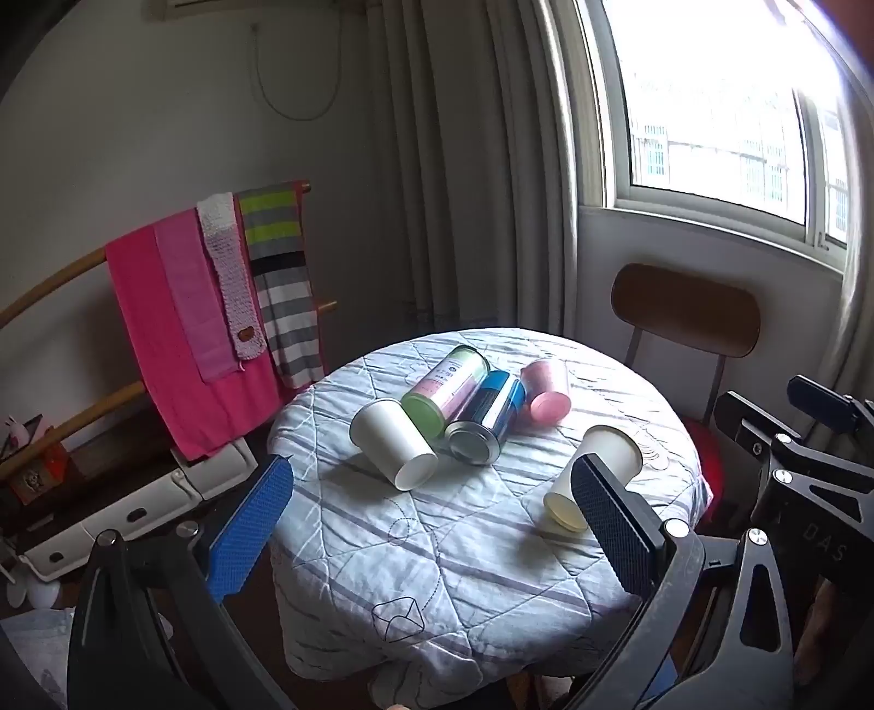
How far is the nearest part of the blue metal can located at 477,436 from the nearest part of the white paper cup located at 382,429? ~0.025 metres
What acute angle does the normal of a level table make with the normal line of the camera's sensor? ~62 degrees
